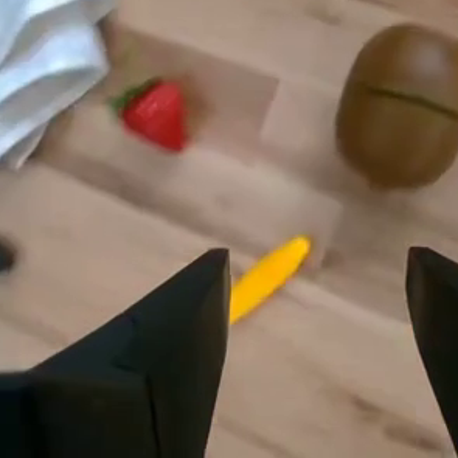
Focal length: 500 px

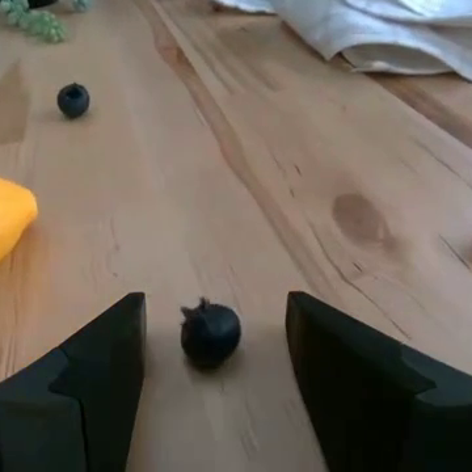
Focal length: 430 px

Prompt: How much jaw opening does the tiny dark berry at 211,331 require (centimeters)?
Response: 1.4 centimetres

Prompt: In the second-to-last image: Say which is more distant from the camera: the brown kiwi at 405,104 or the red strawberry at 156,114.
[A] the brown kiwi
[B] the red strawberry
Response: [B] the red strawberry

